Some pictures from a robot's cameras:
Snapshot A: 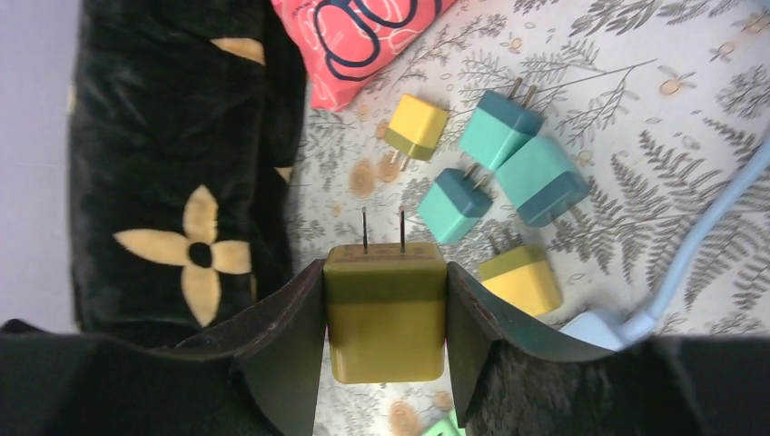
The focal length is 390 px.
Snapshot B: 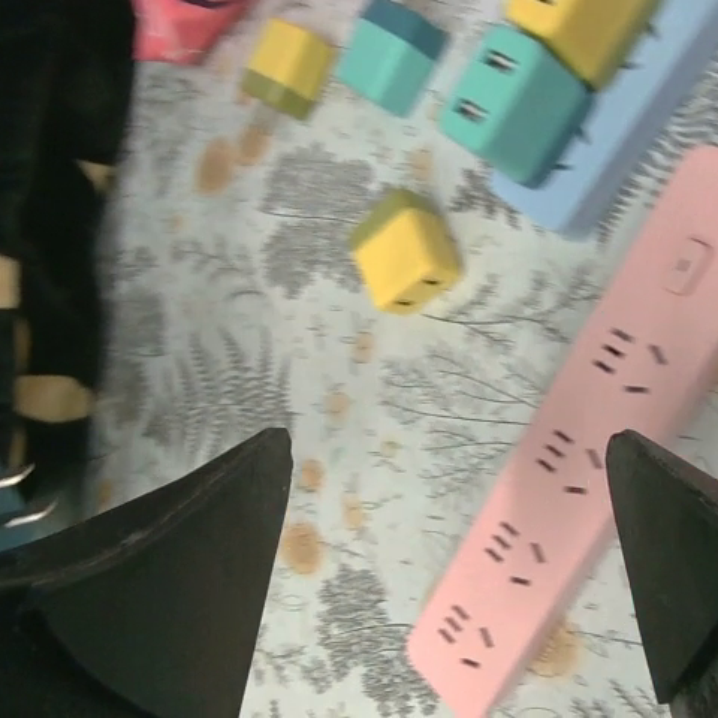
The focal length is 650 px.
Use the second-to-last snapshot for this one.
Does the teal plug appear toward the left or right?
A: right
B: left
A: right
